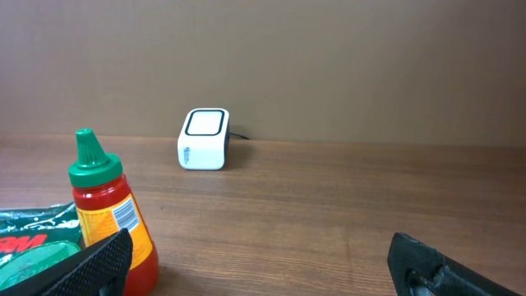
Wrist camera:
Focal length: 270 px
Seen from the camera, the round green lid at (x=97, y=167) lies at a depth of 221 millimetres.
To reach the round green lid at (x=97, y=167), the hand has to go left.
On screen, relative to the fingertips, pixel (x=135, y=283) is lower.
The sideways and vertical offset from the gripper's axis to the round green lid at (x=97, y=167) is 137 millimetres to the left and 36 millimetres down.
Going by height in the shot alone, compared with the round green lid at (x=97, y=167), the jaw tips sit lower.
